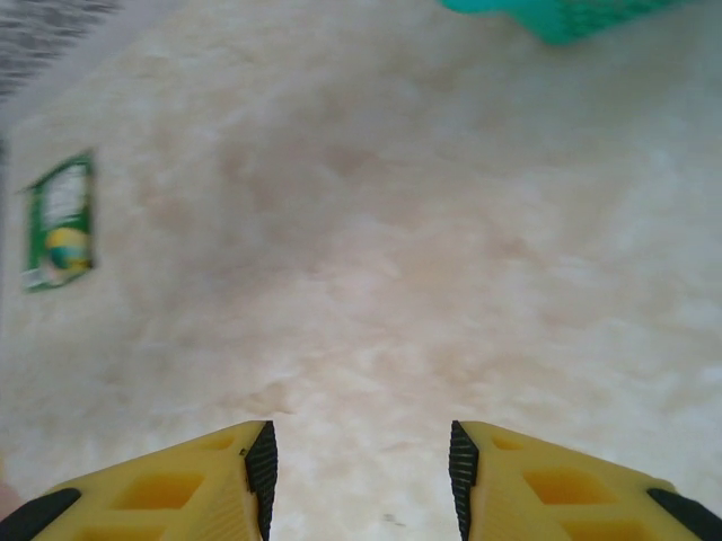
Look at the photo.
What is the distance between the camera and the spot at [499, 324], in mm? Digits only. 270
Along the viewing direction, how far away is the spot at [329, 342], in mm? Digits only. 331
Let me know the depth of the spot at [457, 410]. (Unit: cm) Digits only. 27.7
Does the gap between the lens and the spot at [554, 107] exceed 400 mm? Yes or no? no
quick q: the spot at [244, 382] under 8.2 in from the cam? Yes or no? no
